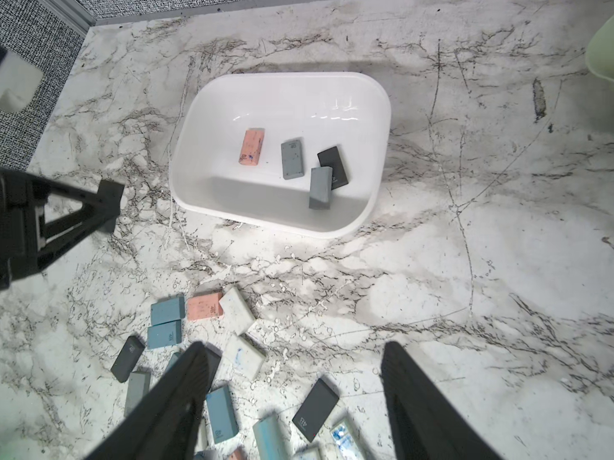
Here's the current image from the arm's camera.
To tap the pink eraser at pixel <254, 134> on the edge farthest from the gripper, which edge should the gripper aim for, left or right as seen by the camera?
Left
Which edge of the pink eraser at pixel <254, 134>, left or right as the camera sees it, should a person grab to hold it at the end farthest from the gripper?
Left
